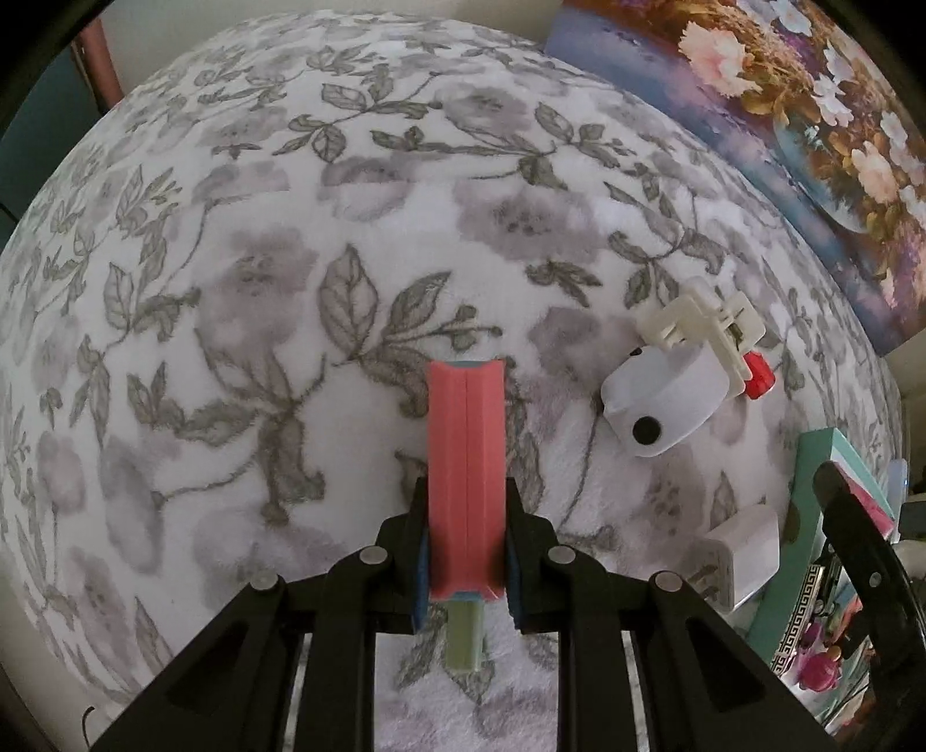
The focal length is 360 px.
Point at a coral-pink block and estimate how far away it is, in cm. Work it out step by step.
Pixel: (466, 463)
Edge pixels: (427, 479), (506, 479)
Size in the image = 506 - 427 = 79 px
Real size ~ 2.1 cm
Depth = focal length * real size / size in the image = 360 * 2.1 / 79 = 9.6 cm
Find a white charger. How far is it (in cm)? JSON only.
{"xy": [740, 555], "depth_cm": 11.1}
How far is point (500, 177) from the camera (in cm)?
16.3
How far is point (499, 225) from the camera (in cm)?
15.6
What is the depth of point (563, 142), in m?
0.180
